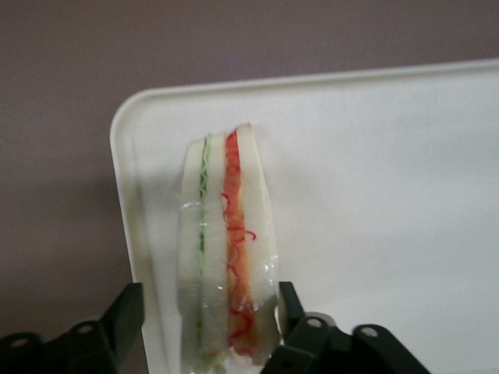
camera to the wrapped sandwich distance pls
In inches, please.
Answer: It's about 6.0 in away.
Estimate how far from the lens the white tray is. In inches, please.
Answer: It's roughly 8.9 in from the lens.
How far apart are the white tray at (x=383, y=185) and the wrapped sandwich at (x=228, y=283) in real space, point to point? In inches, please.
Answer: 5.6 in or so.
